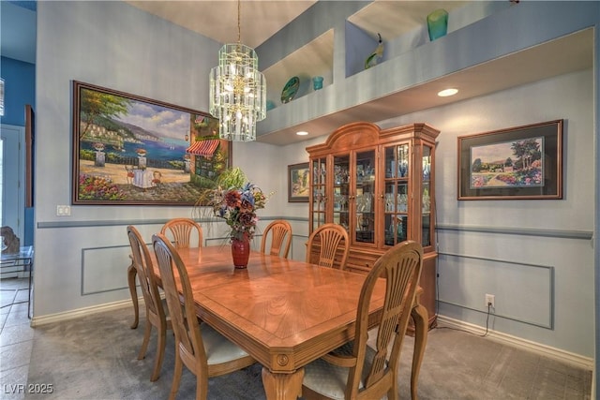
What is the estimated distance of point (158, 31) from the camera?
138 inches

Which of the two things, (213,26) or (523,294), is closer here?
(523,294)

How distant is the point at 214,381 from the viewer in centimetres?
183

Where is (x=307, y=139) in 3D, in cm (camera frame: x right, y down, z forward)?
(12, -92, 420)

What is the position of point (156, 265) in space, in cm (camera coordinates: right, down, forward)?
(-109, 50, 212)

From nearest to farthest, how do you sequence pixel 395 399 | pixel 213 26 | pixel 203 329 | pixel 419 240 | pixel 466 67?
pixel 395 399 < pixel 203 329 < pixel 466 67 < pixel 419 240 < pixel 213 26

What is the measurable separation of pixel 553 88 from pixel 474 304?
1916 millimetres

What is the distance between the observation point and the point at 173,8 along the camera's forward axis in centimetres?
334

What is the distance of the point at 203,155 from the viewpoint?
383 centimetres

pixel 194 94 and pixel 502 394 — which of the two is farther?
pixel 194 94

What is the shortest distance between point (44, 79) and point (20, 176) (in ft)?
7.76

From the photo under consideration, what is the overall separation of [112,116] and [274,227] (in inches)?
87.4

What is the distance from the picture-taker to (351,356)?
3.88 feet

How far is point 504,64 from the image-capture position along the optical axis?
6.53ft

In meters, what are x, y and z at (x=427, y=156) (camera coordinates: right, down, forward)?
(1.22, -0.42, 2.70)

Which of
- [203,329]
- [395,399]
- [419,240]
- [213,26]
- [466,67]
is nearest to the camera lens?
[395,399]

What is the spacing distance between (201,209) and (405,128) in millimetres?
2773

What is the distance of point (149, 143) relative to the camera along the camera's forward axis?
11.1 feet

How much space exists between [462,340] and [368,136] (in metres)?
2.06

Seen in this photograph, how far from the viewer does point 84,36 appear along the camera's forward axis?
2975 mm

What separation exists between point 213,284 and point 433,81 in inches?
87.6

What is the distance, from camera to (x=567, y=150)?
6.93ft

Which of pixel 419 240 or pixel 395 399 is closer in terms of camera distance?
pixel 395 399
